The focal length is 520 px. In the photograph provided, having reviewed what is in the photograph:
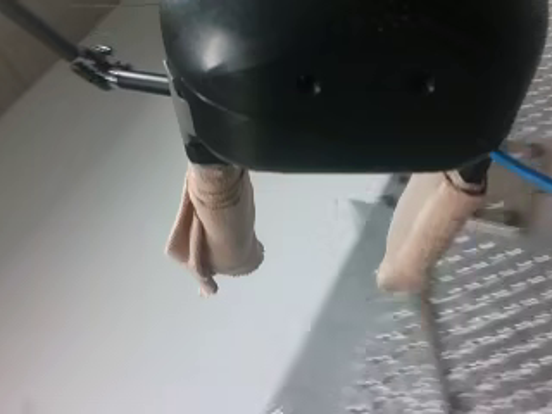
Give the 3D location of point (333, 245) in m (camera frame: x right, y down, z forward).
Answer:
(0.051, 0.034, 0.459)

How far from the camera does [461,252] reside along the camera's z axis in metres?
0.41

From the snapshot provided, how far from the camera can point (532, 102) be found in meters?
0.50

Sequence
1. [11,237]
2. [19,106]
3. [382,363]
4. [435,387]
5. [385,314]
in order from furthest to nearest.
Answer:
1. [19,106]
2. [11,237]
3. [385,314]
4. [382,363]
5. [435,387]

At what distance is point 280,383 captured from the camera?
38.7 centimetres

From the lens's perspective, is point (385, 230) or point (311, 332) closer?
point (311, 332)

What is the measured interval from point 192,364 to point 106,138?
1.233 ft

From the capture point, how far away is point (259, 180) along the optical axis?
55.1 centimetres

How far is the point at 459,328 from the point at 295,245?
0.16 m

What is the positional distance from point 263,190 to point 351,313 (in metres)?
0.18

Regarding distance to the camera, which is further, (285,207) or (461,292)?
(285,207)

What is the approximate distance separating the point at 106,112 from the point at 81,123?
0.119 ft

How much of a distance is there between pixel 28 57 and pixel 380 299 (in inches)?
28.79

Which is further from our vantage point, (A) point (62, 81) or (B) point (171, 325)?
(A) point (62, 81)

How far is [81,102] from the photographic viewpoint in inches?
30.41

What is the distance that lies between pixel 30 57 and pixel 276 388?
72.8cm

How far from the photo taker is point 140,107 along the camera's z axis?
2.355 feet

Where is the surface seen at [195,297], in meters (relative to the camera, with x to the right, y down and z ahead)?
(-0.072, 0.081, 0.470)

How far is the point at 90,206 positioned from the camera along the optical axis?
61.0cm

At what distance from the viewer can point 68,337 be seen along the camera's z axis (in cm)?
48.8

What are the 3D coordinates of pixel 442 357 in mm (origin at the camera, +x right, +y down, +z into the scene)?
(117, 106, 362)

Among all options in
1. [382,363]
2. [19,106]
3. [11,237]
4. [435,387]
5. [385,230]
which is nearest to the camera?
[435,387]

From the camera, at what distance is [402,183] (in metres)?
0.48
